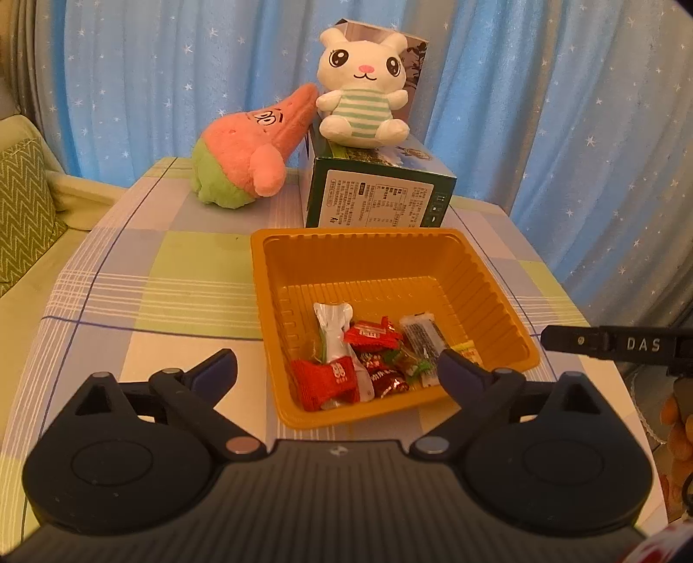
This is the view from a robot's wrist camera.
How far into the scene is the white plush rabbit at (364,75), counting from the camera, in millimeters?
359 millimeters
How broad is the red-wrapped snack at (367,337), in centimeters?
2.8 centimeters
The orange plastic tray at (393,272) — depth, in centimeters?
41.6 centimeters
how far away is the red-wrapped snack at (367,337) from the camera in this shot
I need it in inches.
11.6 inches
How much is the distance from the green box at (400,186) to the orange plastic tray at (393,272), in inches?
4.6 inches
